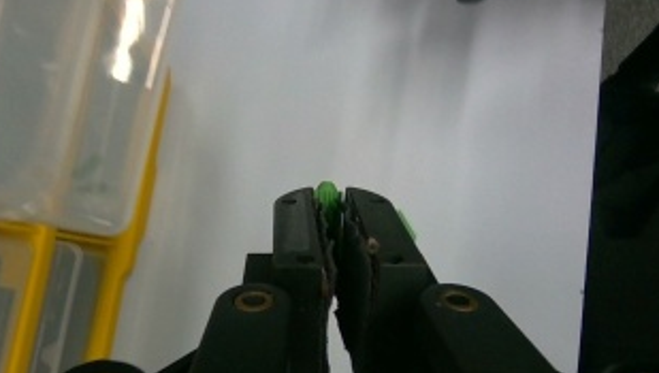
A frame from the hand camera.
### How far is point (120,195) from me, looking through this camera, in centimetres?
approximately 26.1 cm

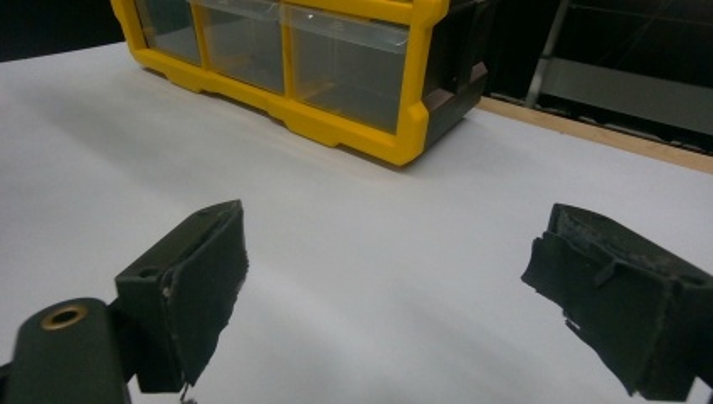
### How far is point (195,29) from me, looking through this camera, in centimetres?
approximately 36.1 cm

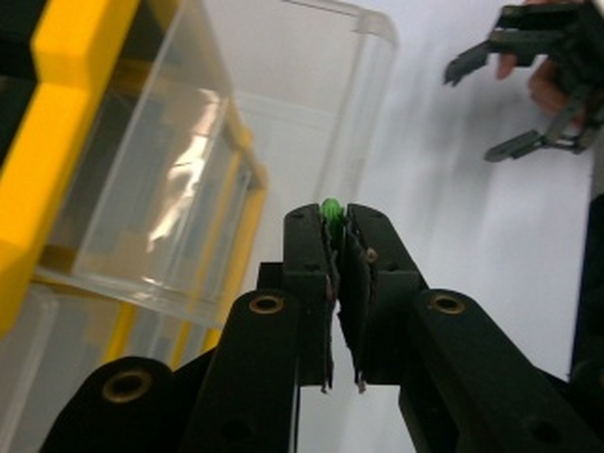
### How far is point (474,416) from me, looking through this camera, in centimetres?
approximately 5.1 cm

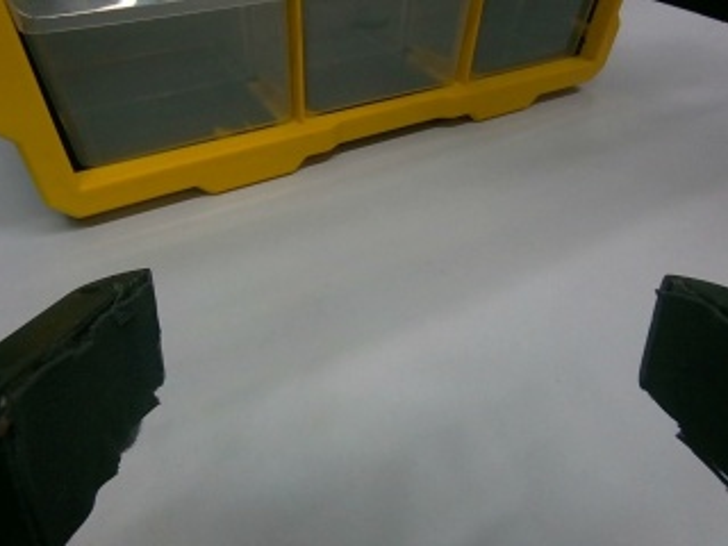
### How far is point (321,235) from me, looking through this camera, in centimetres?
approximately 24.6 cm

